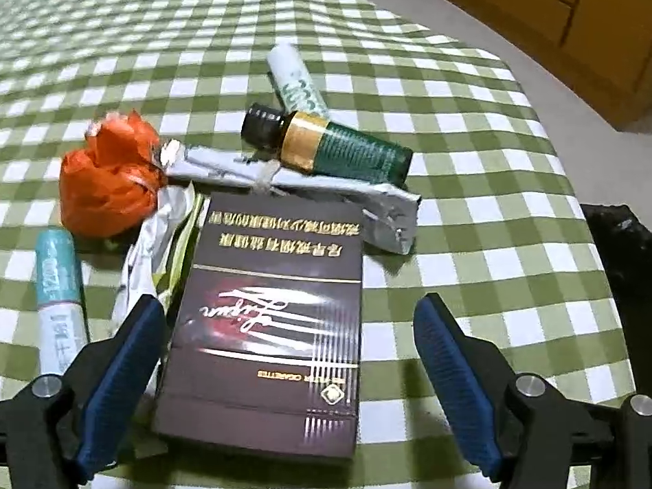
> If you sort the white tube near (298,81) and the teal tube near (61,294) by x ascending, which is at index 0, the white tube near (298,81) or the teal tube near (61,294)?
The teal tube
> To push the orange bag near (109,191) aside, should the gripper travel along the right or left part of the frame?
Left
